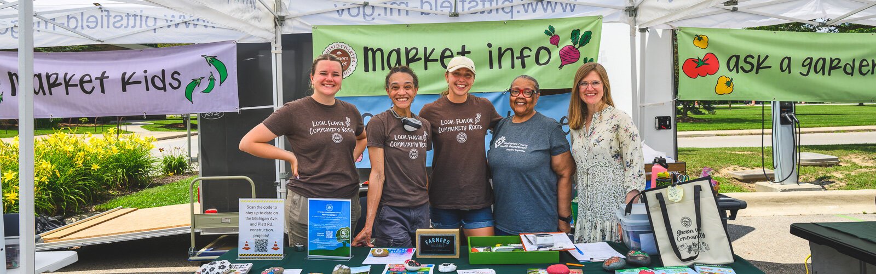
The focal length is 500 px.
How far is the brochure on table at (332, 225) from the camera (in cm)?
218.8
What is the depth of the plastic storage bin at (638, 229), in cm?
216.4
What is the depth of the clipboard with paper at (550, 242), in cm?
216.4
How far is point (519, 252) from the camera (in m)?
2.061
